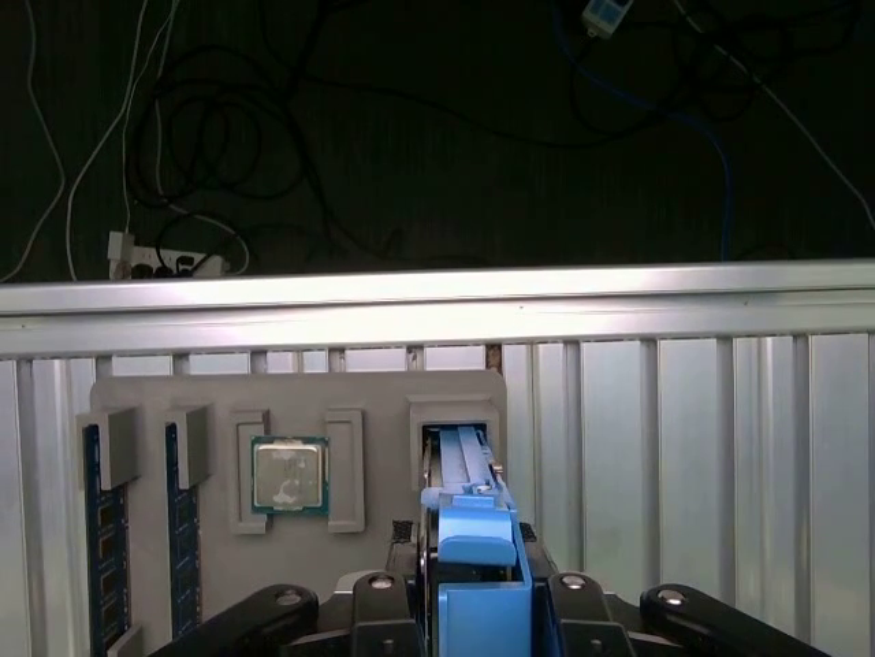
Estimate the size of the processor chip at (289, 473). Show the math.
Actual size ≈ 3.6 cm
Opposite edges: (289, 438), (289, 512)
Size in the image = 512 − 438 = 74 px
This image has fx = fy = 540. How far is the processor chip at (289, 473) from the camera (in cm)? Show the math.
Depth = focal length × actual size / size in the image = 540 × 3.6 / 74 = 26.3 cm
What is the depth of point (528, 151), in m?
1.102
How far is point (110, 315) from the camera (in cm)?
27.4
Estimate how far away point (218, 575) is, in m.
0.269
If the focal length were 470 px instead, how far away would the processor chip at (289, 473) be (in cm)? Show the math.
Depth = focal length × actual size / size in the image = 470 × 3.6 / 74 = 22.9 cm
